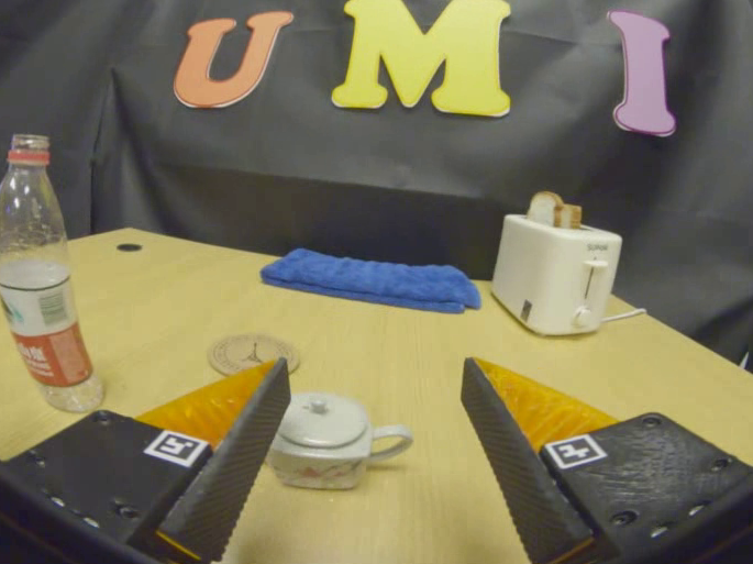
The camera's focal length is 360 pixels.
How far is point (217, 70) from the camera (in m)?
0.776
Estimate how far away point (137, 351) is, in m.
0.295
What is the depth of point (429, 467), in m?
0.204
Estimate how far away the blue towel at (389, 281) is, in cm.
61.6
